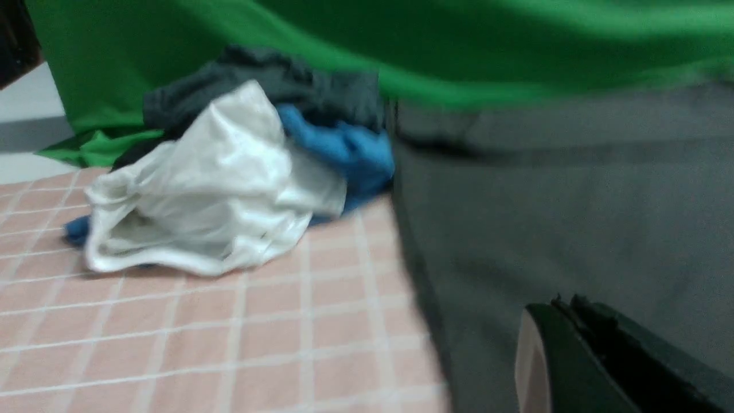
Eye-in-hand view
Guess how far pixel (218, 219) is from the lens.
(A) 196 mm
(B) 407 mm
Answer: B
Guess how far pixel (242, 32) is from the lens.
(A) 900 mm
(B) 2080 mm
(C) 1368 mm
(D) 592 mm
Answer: D
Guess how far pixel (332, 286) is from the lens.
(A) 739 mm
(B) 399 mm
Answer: B
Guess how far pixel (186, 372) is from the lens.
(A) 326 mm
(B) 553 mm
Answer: A
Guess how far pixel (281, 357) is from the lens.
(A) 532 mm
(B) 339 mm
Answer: B
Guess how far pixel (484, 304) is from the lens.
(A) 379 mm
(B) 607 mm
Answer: A
